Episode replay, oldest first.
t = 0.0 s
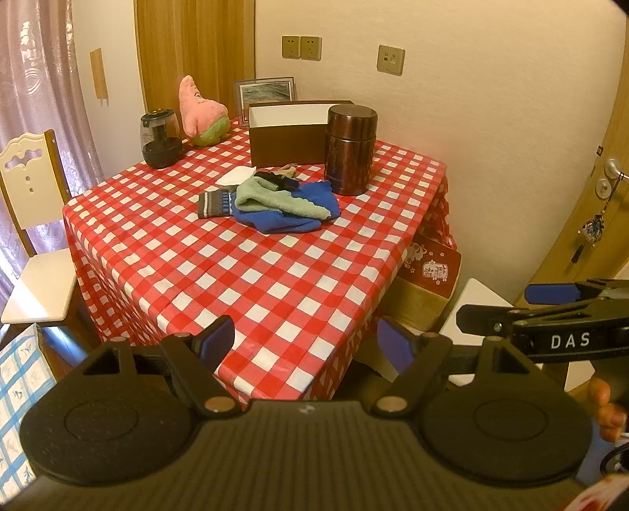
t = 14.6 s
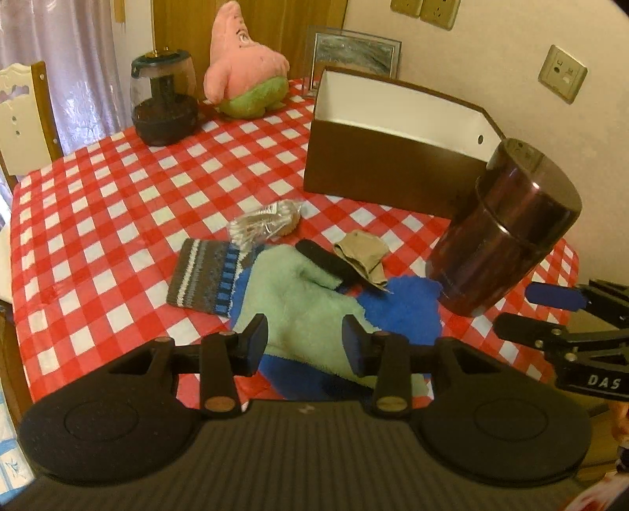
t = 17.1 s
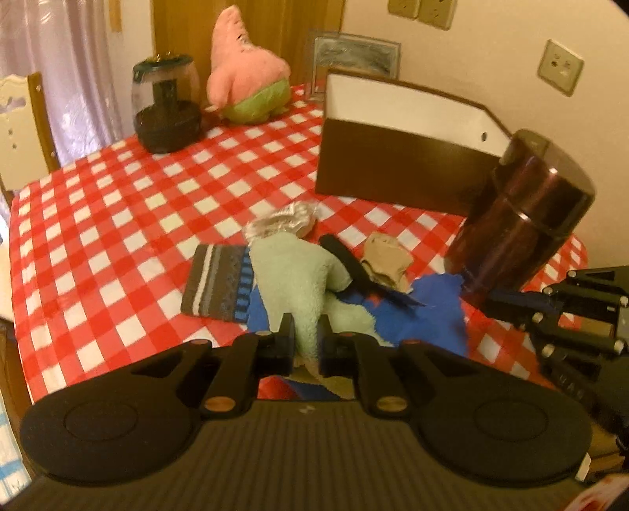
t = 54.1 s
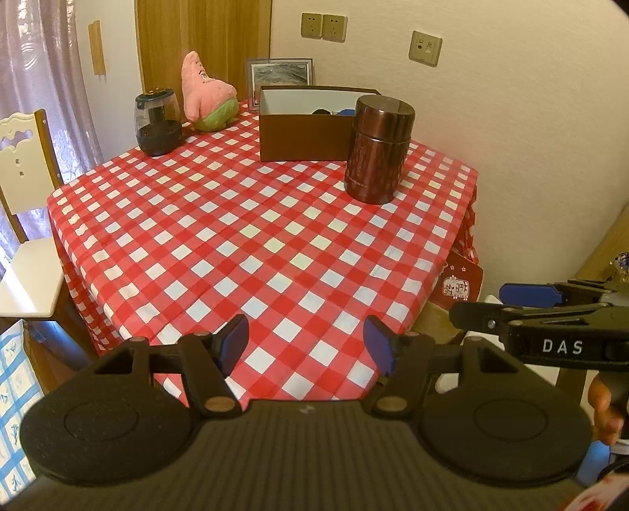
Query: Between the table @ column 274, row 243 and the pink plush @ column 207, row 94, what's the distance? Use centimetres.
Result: approximately 49.4 cm
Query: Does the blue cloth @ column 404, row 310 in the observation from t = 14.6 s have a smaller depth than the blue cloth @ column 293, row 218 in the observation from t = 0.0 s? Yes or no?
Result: yes
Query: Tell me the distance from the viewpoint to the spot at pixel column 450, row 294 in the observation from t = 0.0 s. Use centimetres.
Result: approximately 75.9 cm
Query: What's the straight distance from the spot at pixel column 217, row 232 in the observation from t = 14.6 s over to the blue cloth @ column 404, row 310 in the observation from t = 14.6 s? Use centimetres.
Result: approximately 23.9 cm
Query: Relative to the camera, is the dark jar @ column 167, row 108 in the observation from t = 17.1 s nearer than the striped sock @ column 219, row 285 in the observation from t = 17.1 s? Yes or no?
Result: no
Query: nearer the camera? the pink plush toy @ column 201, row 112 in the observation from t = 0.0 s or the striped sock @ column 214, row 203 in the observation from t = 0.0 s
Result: the striped sock
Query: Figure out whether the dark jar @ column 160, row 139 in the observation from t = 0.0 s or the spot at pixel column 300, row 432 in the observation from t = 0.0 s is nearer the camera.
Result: the spot at pixel column 300, row 432 in the observation from t = 0.0 s
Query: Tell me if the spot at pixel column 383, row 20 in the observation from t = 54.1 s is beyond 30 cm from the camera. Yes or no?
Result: yes
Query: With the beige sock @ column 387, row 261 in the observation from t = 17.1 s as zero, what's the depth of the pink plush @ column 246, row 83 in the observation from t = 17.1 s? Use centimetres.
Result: approximately 14.3 cm
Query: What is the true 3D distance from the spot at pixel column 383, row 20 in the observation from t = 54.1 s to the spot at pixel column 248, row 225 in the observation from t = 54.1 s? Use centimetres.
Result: approximately 69.0 cm
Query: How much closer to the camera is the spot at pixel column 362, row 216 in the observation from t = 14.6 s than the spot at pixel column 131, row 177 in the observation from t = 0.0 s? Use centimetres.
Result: 32.4 cm
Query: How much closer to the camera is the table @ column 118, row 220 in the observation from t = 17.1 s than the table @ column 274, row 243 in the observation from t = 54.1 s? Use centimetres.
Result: 13.3 cm
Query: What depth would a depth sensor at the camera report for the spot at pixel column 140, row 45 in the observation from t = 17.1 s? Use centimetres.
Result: approximately 43.8 cm
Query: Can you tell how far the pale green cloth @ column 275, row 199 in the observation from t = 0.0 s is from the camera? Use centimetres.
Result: approximately 55.9 cm
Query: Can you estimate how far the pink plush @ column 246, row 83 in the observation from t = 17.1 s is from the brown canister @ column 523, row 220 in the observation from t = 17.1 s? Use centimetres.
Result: approximately 45.7 cm
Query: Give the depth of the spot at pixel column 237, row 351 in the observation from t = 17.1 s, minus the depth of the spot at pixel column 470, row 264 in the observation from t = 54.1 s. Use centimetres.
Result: -70.5 cm
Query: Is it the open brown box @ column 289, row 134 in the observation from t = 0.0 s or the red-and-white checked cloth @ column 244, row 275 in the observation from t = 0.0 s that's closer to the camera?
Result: the red-and-white checked cloth
